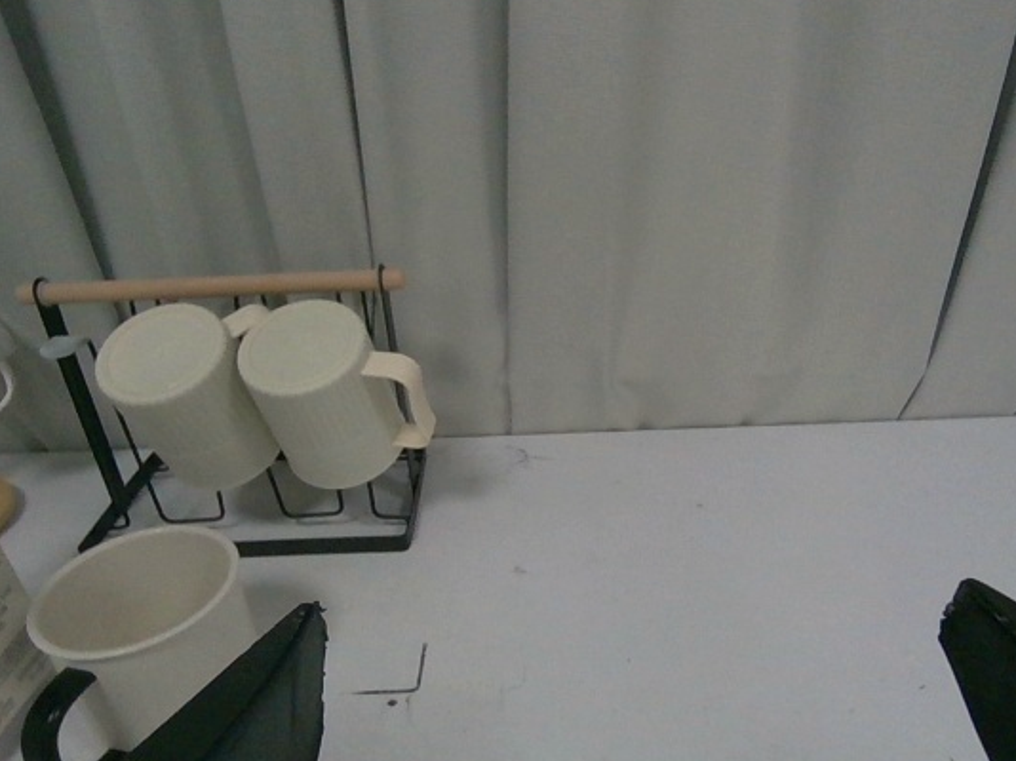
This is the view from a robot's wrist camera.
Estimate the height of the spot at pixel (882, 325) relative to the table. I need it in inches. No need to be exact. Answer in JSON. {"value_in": 4}
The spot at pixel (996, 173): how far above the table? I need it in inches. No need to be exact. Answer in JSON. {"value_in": 8}
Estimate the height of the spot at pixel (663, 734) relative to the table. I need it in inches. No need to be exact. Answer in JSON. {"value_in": 0}
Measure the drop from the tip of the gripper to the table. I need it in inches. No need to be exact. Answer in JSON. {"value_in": 10}
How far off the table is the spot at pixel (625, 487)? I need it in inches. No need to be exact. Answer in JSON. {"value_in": 0}
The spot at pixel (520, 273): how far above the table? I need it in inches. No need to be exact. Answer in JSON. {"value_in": 6}
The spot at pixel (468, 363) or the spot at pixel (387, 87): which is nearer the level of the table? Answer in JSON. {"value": "spot at pixel (468, 363)"}
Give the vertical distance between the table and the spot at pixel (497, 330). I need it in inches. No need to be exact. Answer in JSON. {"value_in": 4}
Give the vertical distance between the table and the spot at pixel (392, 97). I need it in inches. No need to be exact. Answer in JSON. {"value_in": 11}
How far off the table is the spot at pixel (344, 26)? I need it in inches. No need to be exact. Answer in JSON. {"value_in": 12}
